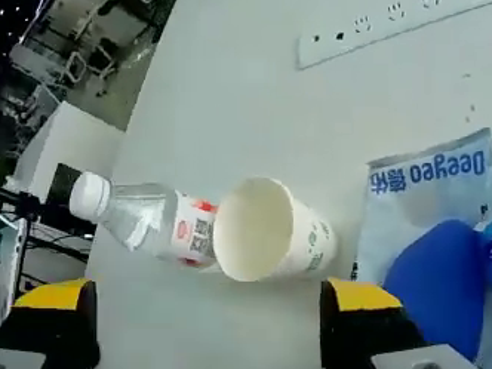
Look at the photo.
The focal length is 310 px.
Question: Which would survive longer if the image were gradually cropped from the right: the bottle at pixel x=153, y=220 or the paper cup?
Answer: The bottle.

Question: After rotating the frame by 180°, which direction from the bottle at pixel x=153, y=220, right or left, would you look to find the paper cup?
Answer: Left.

